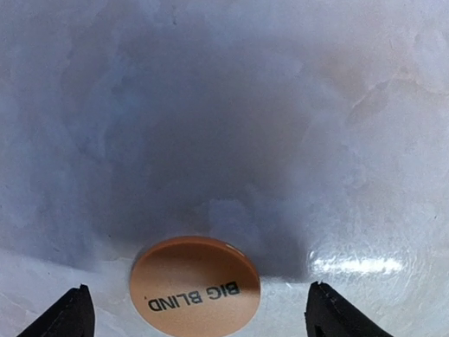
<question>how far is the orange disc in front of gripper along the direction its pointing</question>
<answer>0.9 centimeters</answer>
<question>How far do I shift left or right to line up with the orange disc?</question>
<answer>0.1 centimeters left</answer>
